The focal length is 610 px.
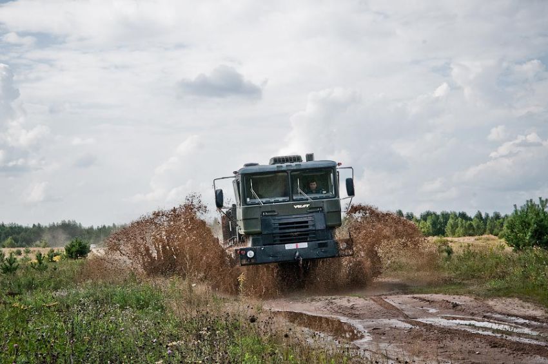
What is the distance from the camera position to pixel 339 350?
9242 millimetres

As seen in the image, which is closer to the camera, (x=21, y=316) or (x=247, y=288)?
(x=21, y=316)

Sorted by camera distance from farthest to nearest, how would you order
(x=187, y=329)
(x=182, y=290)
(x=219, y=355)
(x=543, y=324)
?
(x=182, y=290) → (x=543, y=324) → (x=187, y=329) → (x=219, y=355)

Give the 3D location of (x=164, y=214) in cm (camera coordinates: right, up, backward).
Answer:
(-381, -112, -2103)

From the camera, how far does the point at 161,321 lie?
1069 centimetres

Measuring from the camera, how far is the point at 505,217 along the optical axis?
58594 mm

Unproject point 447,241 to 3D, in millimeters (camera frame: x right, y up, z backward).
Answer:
(13070, -4462, -45594)

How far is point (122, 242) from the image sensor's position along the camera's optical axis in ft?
69.2

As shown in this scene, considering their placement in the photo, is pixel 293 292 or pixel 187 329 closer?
pixel 187 329

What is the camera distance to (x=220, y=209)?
18.8 m

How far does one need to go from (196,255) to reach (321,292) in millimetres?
4132

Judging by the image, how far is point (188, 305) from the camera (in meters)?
12.3

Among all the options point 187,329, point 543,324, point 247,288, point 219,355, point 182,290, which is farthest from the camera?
point 247,288

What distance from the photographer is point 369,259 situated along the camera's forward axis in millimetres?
19938

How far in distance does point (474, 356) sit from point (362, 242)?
11041 mm

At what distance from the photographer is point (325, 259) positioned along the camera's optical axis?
1878cm

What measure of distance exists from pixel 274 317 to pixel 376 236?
820cm

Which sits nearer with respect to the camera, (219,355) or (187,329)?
(219,355)

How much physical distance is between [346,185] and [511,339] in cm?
739

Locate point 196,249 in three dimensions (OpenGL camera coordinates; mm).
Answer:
(-2473, -2173, -19453)

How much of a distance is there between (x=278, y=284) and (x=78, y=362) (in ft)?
36.2

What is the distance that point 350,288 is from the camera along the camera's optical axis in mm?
19297

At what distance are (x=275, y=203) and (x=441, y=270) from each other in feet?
30.6
